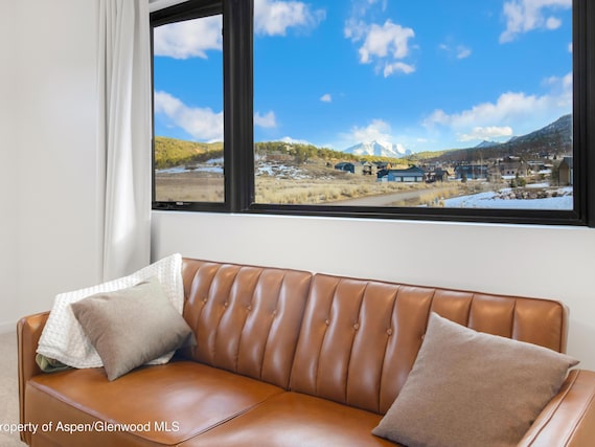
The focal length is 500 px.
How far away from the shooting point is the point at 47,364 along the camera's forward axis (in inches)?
81.5

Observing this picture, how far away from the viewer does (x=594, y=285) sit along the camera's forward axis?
6.04 feet

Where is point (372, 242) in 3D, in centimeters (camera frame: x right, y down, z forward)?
(34, 9, 232)

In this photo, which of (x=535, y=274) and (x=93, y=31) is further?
(x=93, y=31)

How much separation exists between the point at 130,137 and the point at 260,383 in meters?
1.81

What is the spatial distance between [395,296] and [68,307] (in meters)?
1.41

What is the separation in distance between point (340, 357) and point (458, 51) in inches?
57.2

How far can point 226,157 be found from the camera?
3003mm

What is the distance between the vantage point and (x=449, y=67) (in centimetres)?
232

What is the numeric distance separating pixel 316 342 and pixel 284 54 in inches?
65.2

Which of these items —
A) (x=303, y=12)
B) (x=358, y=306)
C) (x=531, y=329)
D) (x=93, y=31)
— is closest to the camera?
(x=531, y=329)

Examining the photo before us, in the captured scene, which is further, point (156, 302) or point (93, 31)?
point (93, 31)

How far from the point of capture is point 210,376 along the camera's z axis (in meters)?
2.05

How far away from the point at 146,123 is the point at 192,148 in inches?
12.7

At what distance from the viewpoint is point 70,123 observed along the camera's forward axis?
3663mm

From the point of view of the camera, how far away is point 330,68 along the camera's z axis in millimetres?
2670

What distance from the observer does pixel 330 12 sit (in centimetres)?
264

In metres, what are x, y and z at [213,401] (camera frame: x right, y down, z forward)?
(-0.30, 0.64, 1.80)

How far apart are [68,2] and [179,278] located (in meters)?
2.51

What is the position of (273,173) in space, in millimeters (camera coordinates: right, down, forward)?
(-141, -292, 2935)

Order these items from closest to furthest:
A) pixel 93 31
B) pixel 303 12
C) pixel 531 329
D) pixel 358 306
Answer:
pixel 531 329 < pixel 358 306 < pixel 303 12 < pixel 93 31

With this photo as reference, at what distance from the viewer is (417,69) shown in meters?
2.40

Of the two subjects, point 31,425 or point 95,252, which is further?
point 95,252
